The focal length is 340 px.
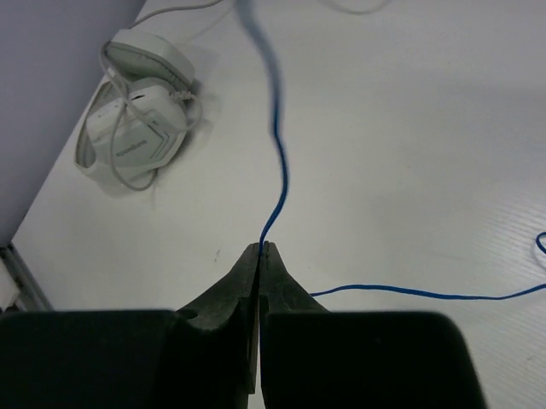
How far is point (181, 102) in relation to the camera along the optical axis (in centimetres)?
37.6

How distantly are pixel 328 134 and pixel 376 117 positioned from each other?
4.4cm

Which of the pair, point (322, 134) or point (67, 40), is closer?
point (322, 134)

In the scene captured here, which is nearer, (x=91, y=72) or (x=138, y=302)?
(x=138, y=302)

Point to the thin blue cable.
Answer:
(284, 169)

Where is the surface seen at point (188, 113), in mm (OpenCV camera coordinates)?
(-106, -114, 411)

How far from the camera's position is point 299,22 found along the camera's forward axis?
14.65 inches

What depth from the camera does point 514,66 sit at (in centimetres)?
24.2

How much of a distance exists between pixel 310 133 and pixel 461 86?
0.13 meters

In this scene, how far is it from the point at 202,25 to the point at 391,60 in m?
0.30

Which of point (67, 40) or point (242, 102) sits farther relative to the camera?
point (67, 40)

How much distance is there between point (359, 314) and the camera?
0.03 metres

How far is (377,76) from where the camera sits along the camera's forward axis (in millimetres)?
299

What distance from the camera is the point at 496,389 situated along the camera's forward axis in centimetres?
19.3

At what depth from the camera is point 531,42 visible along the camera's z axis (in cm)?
24.1

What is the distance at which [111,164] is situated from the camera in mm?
332

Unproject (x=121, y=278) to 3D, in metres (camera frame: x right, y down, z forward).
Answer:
(-0.181, 0.084, 0.396)

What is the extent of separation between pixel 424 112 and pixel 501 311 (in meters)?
0.15
